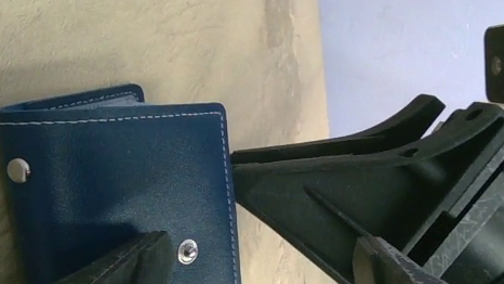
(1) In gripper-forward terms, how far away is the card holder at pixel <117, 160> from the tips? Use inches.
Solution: 0.5 inches
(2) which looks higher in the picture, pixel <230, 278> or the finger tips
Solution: The finger tips
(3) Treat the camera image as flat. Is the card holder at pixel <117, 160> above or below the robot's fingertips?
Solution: Above
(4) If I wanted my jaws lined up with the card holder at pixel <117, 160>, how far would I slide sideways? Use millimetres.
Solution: Left 43 millimetres
